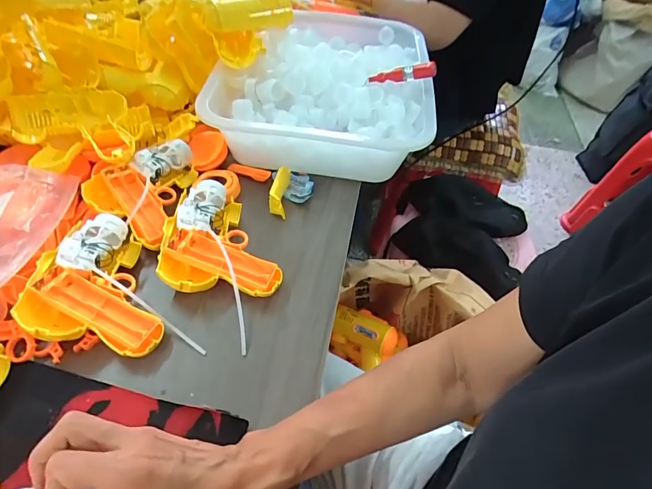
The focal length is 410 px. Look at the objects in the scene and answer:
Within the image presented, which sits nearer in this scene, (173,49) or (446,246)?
(173,49)

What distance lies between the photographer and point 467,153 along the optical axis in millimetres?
1058

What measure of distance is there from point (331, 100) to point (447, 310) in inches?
15.98

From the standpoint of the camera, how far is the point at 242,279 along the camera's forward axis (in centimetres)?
40.7

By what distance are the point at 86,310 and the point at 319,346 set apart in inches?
8.60

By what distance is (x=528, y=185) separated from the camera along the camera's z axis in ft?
5.363

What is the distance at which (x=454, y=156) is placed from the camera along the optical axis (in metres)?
1.062

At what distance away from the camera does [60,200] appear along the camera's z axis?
444 mm

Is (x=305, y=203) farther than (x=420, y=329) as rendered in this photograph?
No

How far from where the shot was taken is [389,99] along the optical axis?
0.535 m

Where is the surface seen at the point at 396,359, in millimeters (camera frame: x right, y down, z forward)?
(61, 100, 352)

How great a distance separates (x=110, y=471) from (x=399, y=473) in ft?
0.935

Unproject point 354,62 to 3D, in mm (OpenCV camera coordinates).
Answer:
(41, -264, 585)

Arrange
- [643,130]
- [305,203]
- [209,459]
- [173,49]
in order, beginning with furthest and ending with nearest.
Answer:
1. [643,130]
2. [173,49]
3. [305,203]
4. [209,459]

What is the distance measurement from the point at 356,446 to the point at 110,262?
0.957ft

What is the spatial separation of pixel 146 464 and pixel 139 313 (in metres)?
0.162

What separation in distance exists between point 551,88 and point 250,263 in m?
2.170

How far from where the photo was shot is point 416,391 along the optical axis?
1.081ft

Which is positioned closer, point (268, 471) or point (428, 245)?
point (268, 471)

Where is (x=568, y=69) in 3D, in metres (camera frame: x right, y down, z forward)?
(1.191, -0.860, 1.999)

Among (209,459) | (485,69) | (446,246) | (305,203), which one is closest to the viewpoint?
(209,459)

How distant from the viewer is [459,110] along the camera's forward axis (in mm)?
965

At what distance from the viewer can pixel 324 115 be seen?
0.544 meters
